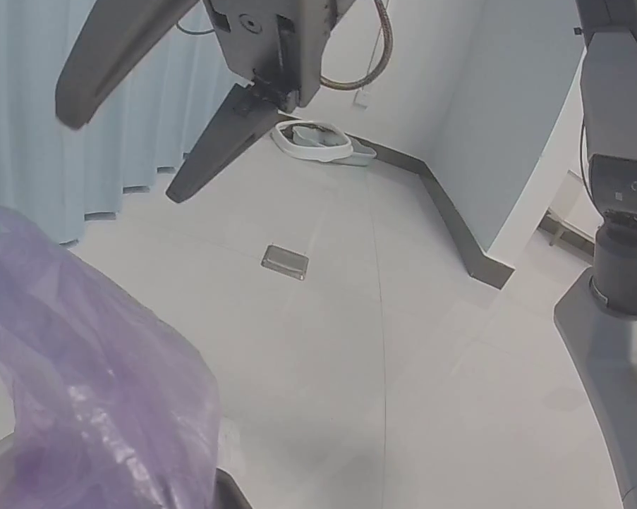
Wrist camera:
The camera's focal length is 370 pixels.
Q1. Is it the spot at pixel (499,313) or the spot at pixel (451,173) that's closer to the camera?
A1. the spot at pixel (499,313)

Q2. the spot at pixel (168,293) vs the spot at pixel (387,143), which is further away
A2. the spot at pixel (387,143)

Q3. What's the straight distance from the spot at pixel (451,173) over to the spot at pixel (499,313)? (in m)
A3. 0.83 meters

Q4. Estimate the camera's range to the spot at pixel (362,136). (in m)
A4. 2.13 meters

Q5. Does the spot at pixel (450,63) sit beyond the 0.9 meters mark from the camera? Return a boolean.
A5. true

